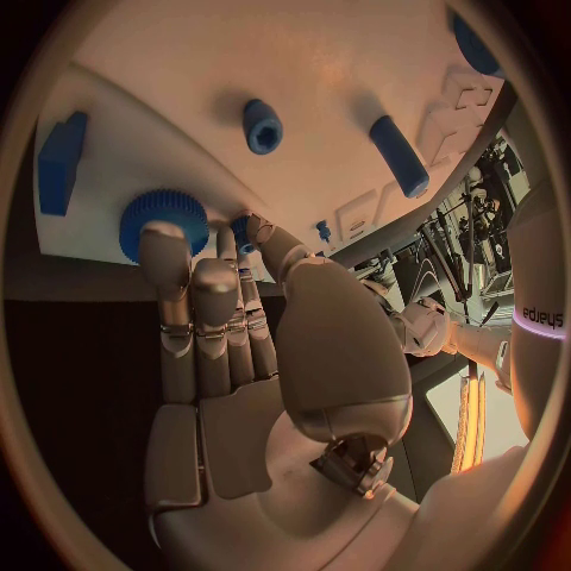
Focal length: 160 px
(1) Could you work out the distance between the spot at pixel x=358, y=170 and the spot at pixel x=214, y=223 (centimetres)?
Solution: approx 12.2 centimetres
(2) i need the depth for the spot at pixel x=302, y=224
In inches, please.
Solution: About 6.7 inches.
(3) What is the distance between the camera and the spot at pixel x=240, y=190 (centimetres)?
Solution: About 9.8 centimetres from the camera.
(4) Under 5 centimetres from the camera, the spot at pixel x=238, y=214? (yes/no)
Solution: no
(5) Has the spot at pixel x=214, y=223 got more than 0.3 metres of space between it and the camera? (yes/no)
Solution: no
